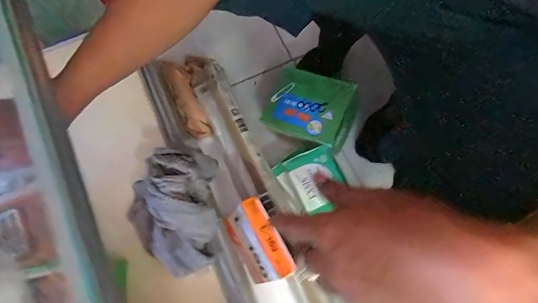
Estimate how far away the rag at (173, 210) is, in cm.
41.8
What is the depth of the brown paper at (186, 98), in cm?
56.7
